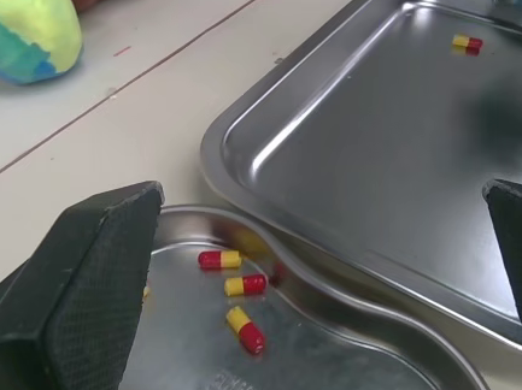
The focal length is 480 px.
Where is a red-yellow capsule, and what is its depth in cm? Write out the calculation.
Position in the image: (246, 330)
Edges: (230, 310), (261, 351)
Apparent size = √((261 − 230)² + (351 − 310)²) = 51 px
Physical size ≈ 2.1 cm
Depth = focal length × physical size ÷ apparent size = 480 × 2.1 ÷ 51 = 19.8 cm
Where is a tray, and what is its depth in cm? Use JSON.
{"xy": [363, 147], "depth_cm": 27.5}
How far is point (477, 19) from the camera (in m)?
0.385
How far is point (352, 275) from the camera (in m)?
0.193
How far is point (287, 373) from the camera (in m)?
0.181
